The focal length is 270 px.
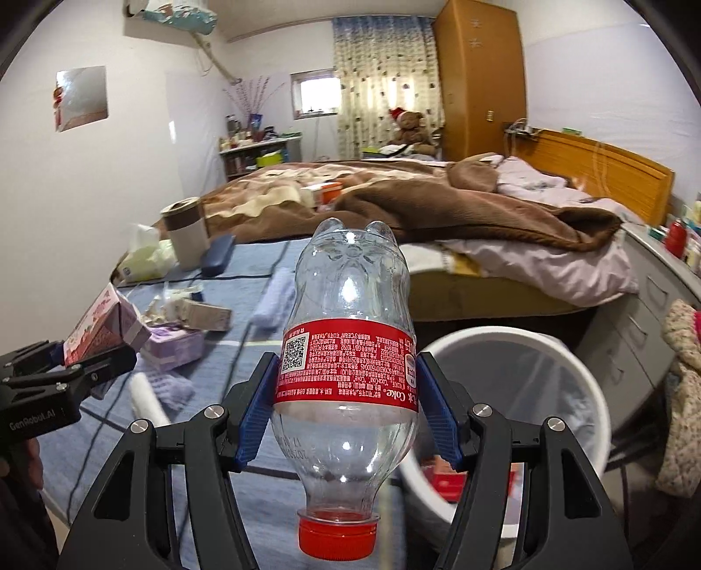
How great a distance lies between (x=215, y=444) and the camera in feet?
0.197

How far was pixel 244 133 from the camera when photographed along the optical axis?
87.74 inches

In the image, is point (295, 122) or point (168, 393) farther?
point (295, 122)

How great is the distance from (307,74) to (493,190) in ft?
7.636

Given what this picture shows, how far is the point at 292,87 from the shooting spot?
6.903ft

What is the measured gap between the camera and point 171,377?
0.231 metres

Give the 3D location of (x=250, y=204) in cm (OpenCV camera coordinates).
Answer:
(-33.8, -31.1, 89.8)

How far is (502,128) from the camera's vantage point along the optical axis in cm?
148.6

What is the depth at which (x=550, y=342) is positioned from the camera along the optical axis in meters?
0.247

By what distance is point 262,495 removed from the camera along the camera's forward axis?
16.0 cm

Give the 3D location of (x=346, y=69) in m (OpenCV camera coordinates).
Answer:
(0.021, -2.100, 1.926)

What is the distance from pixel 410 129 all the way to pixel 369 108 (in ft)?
1.450

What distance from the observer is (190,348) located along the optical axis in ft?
0.877

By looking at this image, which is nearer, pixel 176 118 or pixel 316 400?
pixel 316 400

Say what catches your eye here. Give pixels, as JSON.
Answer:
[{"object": "carton", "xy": [102, 327]}, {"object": "empty clear cola bottle", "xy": [348, 333]}, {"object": "bin", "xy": [582, 386]}, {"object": "grey cabinet", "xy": [648, 307]}]

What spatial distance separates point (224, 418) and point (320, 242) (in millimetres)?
90

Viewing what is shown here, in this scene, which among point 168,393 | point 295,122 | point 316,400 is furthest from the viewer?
point 295,122

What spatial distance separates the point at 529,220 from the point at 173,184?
6.991 feet
